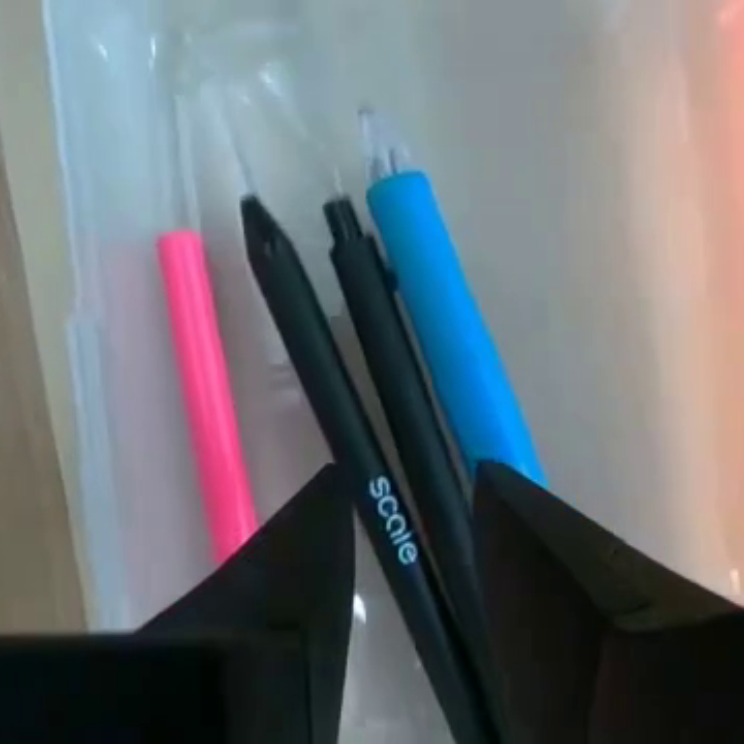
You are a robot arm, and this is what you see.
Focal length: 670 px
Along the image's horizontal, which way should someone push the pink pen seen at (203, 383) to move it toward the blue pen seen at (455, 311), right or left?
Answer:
right
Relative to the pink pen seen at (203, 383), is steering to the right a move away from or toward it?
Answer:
away from
